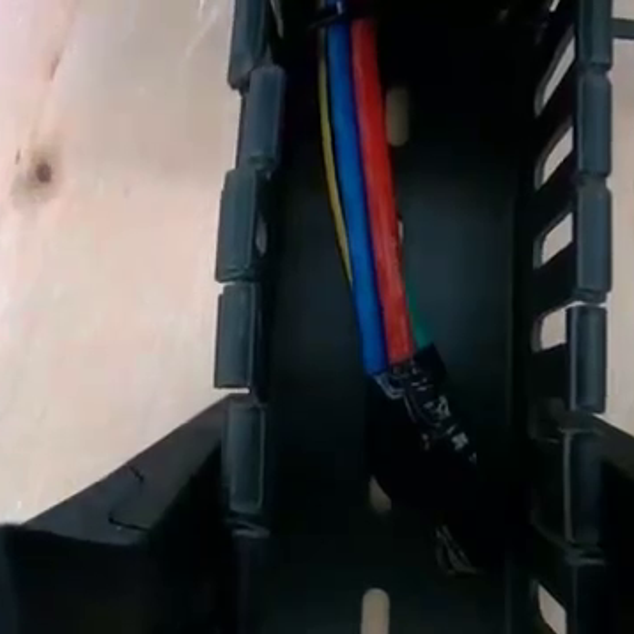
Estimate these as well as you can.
<question>sideways + vertical offset from gripper axis to the thin black strip @ (x=631, y=29)
Tell me briefly.</question>
<answer>It needs 48 mm right and 72 mm up.</answer>
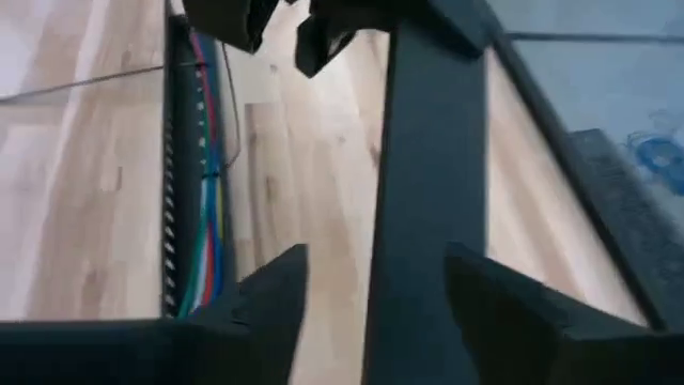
<question>sideways + vertical offset from gripper axis to the black bar @ (x=433, y=169)
Tell me briefly.</question>
<answer>It needs 27 mm right and 14 mm up.</answer>
